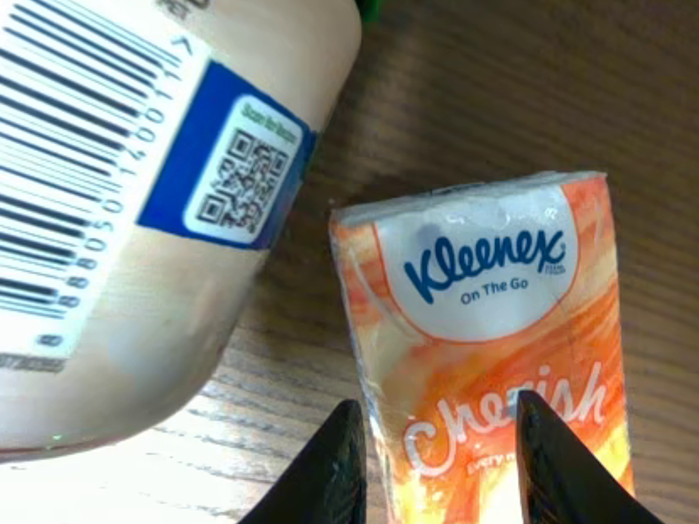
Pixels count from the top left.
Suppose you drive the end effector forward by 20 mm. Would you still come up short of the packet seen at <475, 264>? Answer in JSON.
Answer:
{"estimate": false}
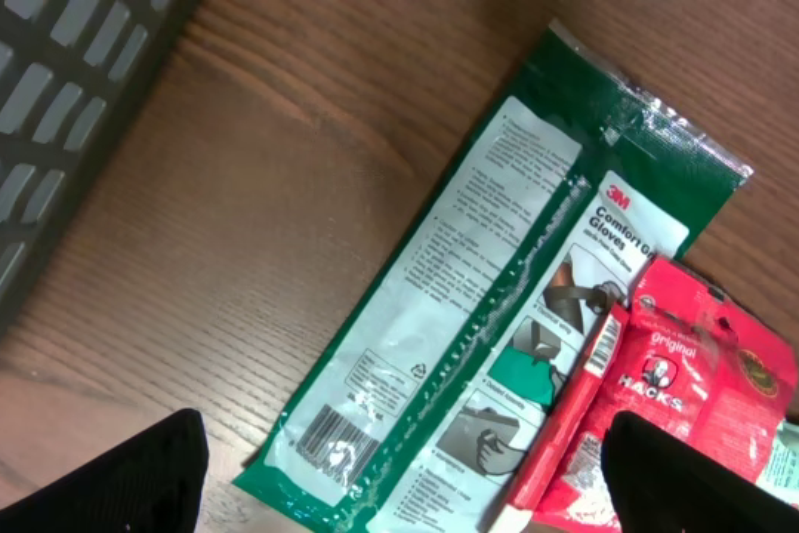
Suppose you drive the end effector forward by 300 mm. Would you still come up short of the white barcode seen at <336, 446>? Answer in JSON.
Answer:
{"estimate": false}
